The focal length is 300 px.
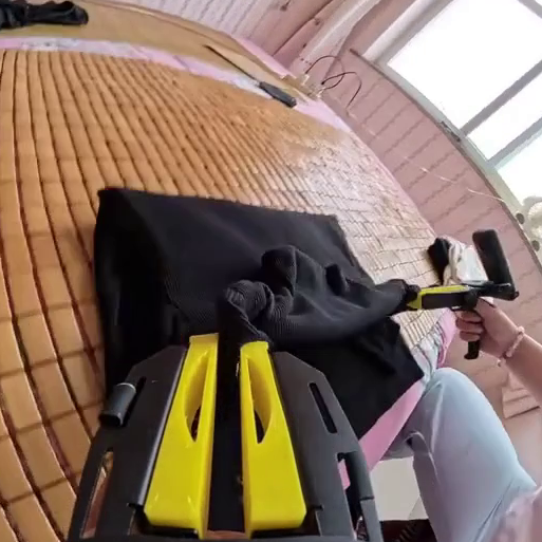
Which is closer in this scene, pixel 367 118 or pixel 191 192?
pixel 191 192

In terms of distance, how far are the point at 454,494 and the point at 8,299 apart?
584 millimetres

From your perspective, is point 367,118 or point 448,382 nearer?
point 448,382

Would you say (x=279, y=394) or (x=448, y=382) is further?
(x=448, y=382)

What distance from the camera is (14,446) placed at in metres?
0.114

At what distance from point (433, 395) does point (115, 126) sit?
700mm

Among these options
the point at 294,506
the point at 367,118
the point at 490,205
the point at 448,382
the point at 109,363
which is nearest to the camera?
the point at 294,506

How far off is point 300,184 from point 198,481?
1.899ft

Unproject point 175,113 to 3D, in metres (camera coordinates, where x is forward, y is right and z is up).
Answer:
(0.484, -0.158, 0.287)

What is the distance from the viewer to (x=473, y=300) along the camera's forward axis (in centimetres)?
39.7

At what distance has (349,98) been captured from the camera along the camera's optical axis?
1.867 meters

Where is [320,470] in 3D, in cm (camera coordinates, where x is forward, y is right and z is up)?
(6.3, 1.4, -4.9)

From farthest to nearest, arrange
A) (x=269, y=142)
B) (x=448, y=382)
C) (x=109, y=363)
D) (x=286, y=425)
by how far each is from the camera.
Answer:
1. (x=269, y=142)
2. (x=448, y=382)
3. (x=109, y=363)
4. (x=286, y=425)

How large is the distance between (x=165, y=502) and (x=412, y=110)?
208.7 centimetres

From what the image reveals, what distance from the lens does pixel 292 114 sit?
0.918 m

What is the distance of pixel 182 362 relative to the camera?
98mm

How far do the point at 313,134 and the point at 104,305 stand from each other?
869mm

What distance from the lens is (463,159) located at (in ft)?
4.806

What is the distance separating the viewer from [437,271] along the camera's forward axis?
0.869 meters

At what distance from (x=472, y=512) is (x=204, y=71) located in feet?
3.660

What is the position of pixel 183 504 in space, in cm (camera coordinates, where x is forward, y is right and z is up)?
(5.0, -1.9, -5.1)

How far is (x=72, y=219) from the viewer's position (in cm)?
24.3

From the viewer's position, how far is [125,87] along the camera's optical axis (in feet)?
1.510
